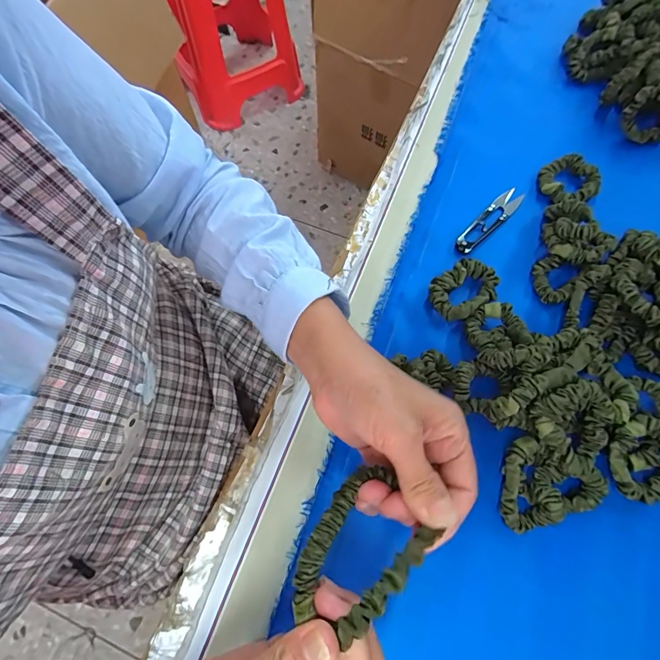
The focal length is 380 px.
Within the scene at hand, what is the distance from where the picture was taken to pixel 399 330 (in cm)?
35.5

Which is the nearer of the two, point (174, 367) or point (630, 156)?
point (174, 367)

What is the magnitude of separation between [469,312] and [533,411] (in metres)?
0.101

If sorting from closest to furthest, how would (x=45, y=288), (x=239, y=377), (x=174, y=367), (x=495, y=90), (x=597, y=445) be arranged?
(x=45, y=288)
(x=597, y=445)
(x=174, y=367)
(x=239, y=377)
(x=495, y=90)

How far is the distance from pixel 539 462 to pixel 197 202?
0.340 metres

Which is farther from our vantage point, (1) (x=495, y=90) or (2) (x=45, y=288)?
(1) (x=495, y=90)

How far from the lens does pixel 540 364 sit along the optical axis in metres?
0.302

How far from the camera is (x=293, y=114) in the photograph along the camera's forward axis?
137.1 centimetres

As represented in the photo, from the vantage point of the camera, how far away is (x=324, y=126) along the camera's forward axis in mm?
1169

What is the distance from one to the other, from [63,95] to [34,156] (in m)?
0.048

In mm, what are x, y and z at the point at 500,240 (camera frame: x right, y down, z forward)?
(177, -93, 392)

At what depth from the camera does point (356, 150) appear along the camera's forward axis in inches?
45.15

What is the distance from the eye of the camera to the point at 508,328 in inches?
13.11

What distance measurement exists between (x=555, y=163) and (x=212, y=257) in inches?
14.70

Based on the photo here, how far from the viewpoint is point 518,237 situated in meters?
0.393

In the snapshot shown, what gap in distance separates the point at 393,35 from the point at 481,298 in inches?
29.81

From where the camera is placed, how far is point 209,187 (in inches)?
11.99

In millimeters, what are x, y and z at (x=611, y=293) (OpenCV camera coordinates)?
(250, -32, 335)

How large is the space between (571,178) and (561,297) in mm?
149

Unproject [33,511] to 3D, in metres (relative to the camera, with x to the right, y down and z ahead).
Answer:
(-0.158, 0.097, 0.202)

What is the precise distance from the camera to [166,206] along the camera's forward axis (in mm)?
301

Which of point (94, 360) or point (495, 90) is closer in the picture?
point (94, 360)

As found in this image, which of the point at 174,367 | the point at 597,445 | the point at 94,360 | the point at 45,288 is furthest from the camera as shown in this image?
the point at 174,367
